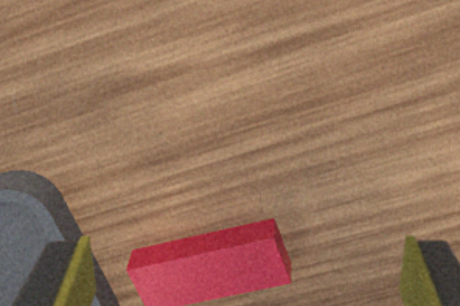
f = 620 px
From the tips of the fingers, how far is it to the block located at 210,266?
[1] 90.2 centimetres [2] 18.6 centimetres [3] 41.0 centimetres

2

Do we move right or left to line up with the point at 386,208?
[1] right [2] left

1

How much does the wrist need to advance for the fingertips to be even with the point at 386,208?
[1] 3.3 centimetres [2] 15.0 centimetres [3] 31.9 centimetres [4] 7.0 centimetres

2

